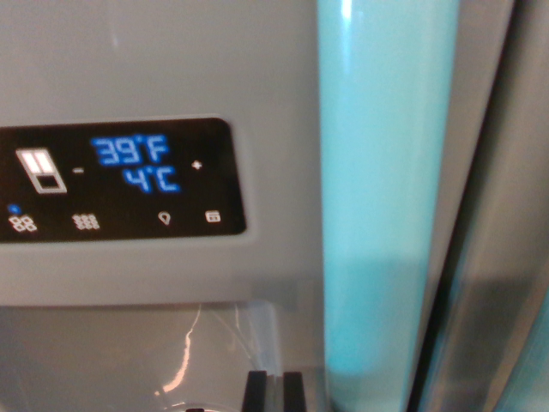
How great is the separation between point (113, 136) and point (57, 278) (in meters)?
0.053

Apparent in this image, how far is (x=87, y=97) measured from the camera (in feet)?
0.369

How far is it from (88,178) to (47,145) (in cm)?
1.2

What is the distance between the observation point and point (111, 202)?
0.424 ft

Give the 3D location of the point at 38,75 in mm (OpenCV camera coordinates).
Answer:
(-50, -29, 110)

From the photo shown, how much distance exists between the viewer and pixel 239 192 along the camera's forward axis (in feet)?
0.410

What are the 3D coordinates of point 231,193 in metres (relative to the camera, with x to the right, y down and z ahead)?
(-0.011, -0.004, 0.125)

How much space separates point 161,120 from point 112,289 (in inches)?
2.32

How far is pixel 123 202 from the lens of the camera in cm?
12.9

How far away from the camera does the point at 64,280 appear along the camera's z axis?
0.148m

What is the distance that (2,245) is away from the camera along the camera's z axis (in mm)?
140

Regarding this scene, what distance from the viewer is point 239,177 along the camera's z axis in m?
0.122

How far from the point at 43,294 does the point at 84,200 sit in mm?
41

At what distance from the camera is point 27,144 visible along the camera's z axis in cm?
12.1
